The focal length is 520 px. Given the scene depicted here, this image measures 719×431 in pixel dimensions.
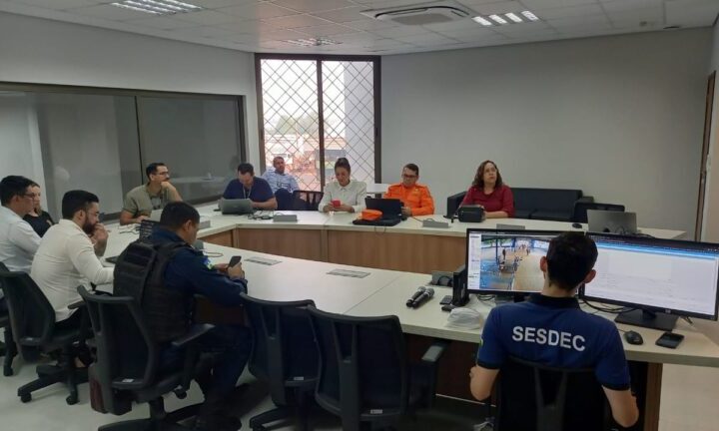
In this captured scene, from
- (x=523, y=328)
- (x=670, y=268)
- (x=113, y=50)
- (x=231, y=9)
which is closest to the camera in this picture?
(x=523, y=328)

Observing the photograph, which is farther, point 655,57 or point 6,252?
point 655,57

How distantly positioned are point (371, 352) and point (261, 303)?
0.54 metres

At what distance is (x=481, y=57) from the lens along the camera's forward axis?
24.1 ft

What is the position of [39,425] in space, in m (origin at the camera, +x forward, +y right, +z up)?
(2.81, -1.72, -1.13)

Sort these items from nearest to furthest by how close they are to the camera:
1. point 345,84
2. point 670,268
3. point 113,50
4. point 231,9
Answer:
point 670,268 → point 231,9 → point 113,50 → point 345,84

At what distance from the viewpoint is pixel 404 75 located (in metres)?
7.85

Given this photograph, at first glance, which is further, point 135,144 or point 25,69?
point 135,144

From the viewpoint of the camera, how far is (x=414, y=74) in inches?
307

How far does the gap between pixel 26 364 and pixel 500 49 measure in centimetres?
646

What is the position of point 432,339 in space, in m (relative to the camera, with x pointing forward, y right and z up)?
(2.44, 0.34, -0.58)

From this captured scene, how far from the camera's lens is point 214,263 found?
3.36 metres

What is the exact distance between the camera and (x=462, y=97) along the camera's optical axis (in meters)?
7.58

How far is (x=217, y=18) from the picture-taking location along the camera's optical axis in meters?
4.93

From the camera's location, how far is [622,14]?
517cm

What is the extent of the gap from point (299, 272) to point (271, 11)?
2691 mm

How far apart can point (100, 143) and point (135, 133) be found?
0.44 m

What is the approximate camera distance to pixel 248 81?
7.39 meters

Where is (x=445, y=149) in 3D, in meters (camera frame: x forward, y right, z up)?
(7.82, 1.29, 0.99)

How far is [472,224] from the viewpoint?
14.6 ft

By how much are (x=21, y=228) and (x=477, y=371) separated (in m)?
3.01

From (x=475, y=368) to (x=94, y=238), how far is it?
2.71 meters
